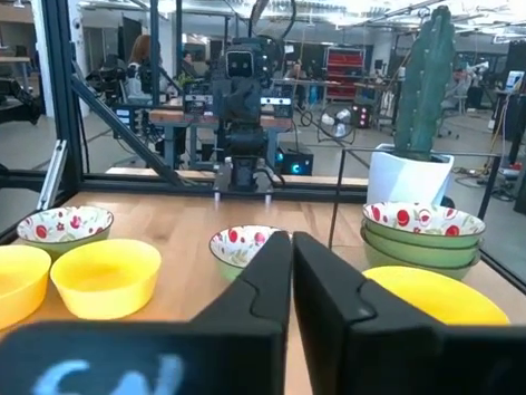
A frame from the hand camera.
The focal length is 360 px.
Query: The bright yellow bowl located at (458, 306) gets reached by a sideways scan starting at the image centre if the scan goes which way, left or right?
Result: right
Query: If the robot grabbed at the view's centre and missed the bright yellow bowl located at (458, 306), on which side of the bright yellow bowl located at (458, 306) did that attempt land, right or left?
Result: left
